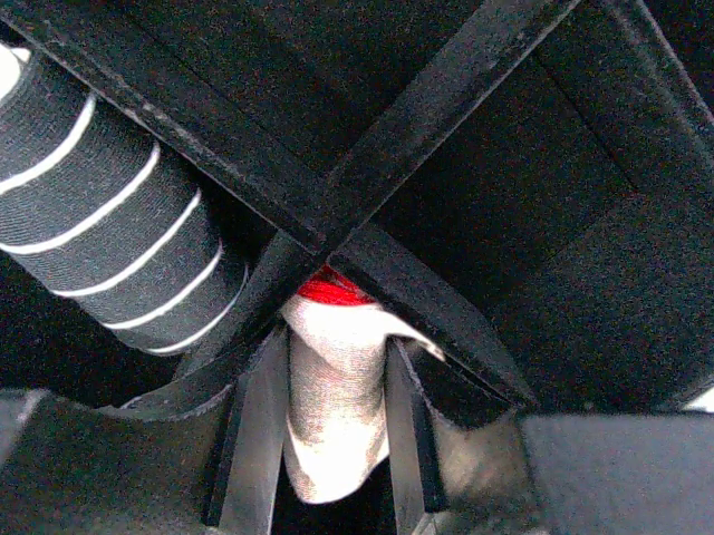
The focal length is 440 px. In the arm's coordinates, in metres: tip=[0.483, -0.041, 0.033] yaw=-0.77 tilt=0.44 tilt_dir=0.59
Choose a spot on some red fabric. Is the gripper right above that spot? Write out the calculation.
Red fabric: pixel (328, 289)
Spot straight below the gripper: (338, 322)
Offset right in the image ≈ -0.003 m
Offset up in the image ≈ 0.028 m
Image right, in the arm's axes = (cos(yaw), sin(yaw)) = (cos(-0.77), sin(-0.77)) = (0.718, -0.696)
Image up, in the arm's axes = (-sin(yaw), cos(yaw)) = (0.696, 0.718)
Move = offset right × image right + offset up × image up = -0.003 × (0.718, -0.696) + 0.028 × (0.696, 0.718) = (0.017, 0.022) m
New position = tip + move = (0.483, -0.041) + (0.017, 0.022) = (0.500, -0.019) m
Distance to move = √(0.017² + 0.022²) = 0.028 m
Lined up (within 0.02 m)? 0.028 ≥ 0.02, so no
